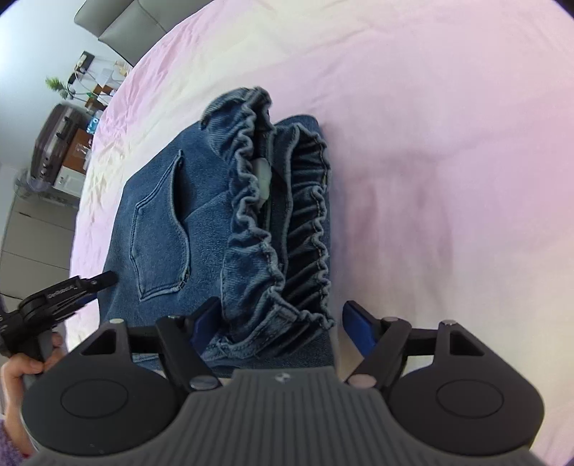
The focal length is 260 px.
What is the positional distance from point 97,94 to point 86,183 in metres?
1.095

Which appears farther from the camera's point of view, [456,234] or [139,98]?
[139,98]

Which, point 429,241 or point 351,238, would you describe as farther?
point 351,238

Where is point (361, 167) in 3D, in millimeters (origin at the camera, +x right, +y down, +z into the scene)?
(55, -52, 178)

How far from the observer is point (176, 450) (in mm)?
33

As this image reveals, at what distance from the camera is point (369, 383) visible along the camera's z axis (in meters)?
0.056

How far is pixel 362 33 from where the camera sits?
20.1cm

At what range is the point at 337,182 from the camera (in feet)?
0.608

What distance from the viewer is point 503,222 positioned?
0.111 meters

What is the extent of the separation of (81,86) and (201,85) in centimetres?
154.6

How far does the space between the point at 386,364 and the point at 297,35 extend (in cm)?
34.2

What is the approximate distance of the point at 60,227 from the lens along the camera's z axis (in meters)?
2.223

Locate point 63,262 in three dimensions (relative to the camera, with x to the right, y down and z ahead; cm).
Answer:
(-248.3, 25.0, 222.4)

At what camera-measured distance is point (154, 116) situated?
428 millimetres

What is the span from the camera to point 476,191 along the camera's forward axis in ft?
0.411

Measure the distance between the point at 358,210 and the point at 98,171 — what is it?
696 mm

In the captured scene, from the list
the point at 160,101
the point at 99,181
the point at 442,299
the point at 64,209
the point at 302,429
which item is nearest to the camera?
the point at 302,429
